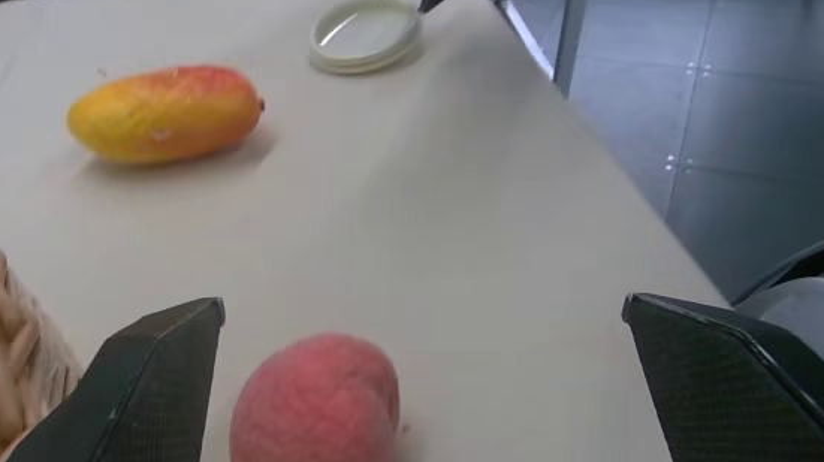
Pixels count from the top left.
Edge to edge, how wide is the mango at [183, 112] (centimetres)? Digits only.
5.0

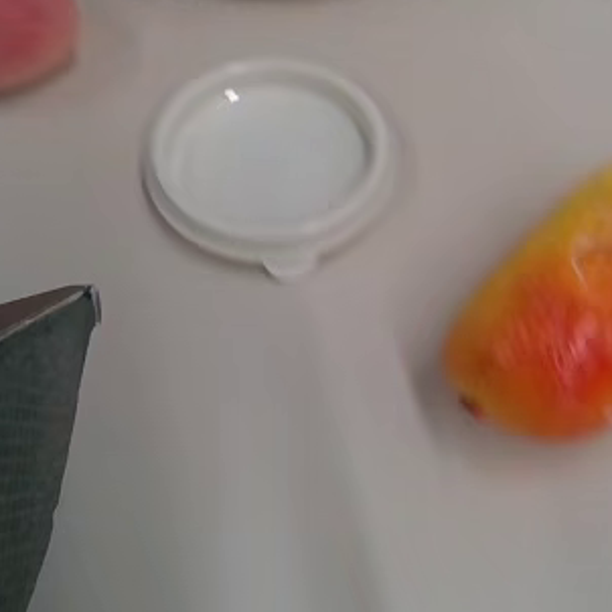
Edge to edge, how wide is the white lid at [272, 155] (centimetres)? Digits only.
8.3

